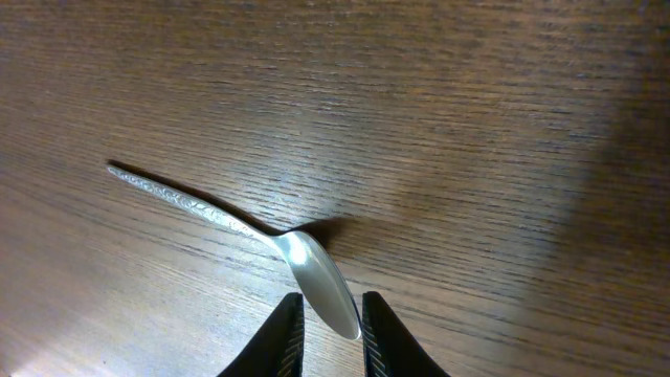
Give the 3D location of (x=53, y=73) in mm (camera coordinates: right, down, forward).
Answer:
(-117, -48, 139)

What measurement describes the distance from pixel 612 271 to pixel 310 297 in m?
0.092

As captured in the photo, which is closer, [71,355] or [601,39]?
[601,39]

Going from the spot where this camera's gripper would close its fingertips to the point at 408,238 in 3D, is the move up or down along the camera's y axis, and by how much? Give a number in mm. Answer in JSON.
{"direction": "up", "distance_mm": 19}

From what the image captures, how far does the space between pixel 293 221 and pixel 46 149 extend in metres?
0.142

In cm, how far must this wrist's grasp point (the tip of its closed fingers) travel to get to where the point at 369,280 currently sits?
2.7

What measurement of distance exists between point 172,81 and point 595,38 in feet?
0.384

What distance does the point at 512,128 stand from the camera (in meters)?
0.079

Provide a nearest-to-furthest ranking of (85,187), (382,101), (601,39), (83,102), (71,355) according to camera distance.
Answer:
(601,39), (382,101), (83,102), (85,187), (71,355)

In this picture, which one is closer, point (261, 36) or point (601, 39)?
point (601, 39)

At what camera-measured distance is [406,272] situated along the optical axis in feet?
0.362

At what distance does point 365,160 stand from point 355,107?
16 mm

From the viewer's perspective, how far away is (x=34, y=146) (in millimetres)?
172

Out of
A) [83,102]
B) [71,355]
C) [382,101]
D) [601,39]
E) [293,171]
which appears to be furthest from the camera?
[71,355]

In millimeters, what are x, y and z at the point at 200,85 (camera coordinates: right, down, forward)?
(-44, -34, 110)

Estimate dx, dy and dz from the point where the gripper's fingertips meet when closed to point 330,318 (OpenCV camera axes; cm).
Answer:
(-0.1, 1.4, 3.0)

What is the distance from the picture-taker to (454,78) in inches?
3.09

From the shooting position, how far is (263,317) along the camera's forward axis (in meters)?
0.157

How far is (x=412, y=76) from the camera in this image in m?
0.082

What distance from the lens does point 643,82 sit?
0.065 m

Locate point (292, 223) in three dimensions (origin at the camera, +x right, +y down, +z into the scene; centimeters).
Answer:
(-1.6, 1.2, 12.1)

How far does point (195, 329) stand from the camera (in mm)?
191

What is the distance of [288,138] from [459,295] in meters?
0.072

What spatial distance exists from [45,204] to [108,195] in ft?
0.227

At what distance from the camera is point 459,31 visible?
0.074m

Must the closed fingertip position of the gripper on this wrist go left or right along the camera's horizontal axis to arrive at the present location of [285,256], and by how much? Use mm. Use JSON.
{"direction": "left", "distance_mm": 18}

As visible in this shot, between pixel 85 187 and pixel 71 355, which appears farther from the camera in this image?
pixel 71 355
